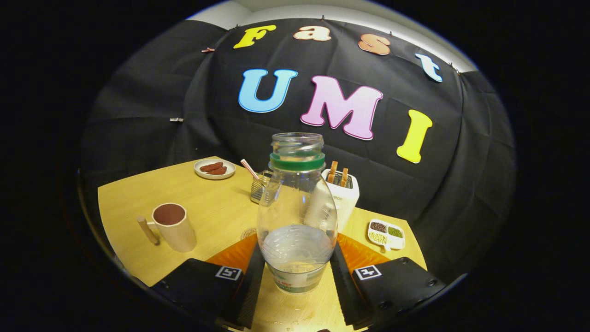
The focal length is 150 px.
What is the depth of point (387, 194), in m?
0.651
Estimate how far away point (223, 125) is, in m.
0.772
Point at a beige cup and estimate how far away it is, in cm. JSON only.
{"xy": [179, 235], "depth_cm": 19.0}
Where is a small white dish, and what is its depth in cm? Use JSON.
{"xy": [205, 162], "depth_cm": 67.0}
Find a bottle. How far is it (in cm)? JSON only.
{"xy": [297, 220], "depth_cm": 9.0}
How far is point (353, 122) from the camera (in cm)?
60.7
